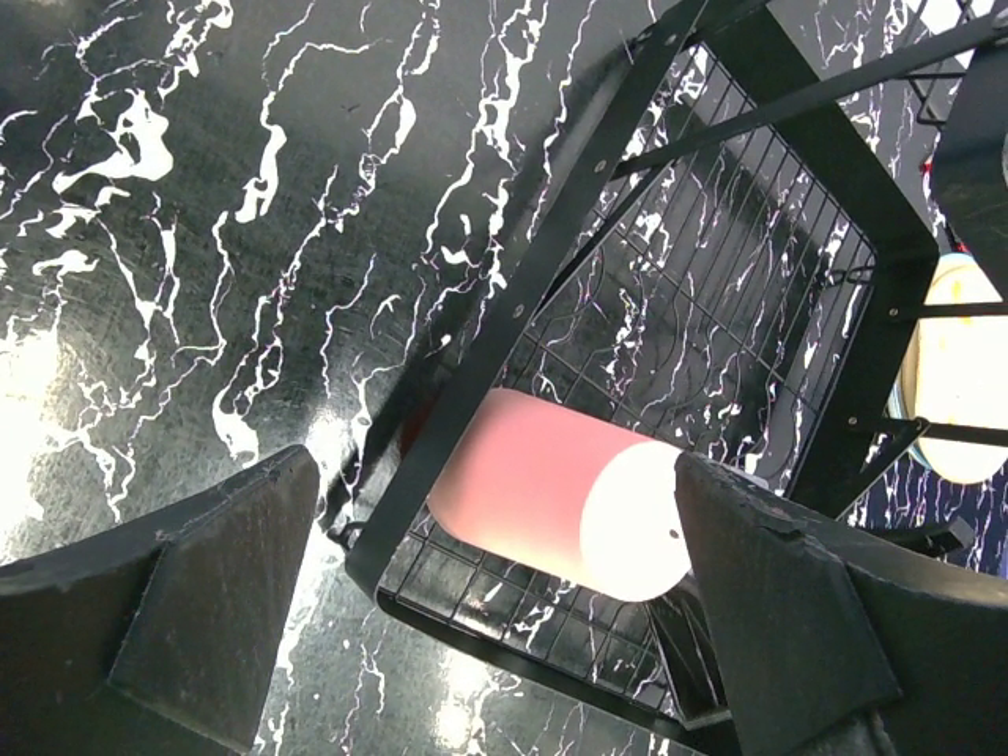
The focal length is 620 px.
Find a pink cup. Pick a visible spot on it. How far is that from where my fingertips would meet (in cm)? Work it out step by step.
Where the fingertips would meet: pixel (498, 463), depth ≈ 14.9 cm
Pink cup: pixel (567, 496), depth ≈ 22.8 cm
Ahead = object depth − fingertip depth = 22.8 − 14.9 = 7.9 cm
Right of the fingertips ≈ 2.5 cm
Down from the fingertips ≈ 2.3 cm
Total distance = √(ahead² + right² + down²) = √(7.9² + 2.5² + 2.3²) = 8.6 cm
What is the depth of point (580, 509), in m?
0.220
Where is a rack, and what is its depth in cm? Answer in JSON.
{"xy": [536, 284], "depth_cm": 31.0}
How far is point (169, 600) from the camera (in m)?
0.082
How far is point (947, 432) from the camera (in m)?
0.386
